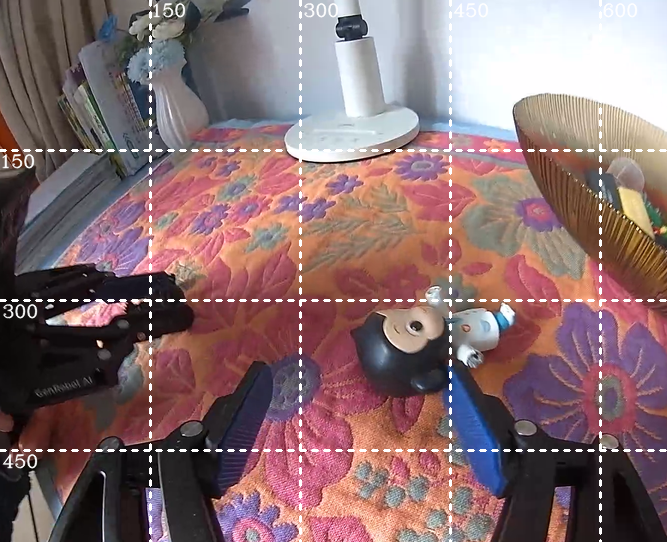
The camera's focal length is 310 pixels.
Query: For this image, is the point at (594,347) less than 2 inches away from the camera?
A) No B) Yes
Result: A) No
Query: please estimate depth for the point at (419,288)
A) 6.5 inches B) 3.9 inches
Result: A) 6.5 inches
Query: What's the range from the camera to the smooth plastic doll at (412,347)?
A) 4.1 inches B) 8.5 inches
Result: A) 4.1 inches
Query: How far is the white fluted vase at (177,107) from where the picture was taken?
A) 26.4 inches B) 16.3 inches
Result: B) 16.3 inches
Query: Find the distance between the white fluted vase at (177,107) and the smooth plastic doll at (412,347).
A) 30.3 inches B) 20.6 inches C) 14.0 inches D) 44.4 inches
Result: B) 20.6 inches
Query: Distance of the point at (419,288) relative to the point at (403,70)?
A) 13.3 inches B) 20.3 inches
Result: A) 13.3 inches
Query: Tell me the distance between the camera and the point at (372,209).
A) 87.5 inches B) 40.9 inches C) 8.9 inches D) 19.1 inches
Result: C) 8.9 inches
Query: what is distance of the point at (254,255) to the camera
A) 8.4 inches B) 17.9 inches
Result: A) 8.4 inches
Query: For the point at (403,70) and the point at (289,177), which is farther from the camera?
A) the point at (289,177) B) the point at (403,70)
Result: B) the point at (403,70)
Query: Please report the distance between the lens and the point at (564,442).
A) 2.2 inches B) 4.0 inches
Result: A) 2.2 inches
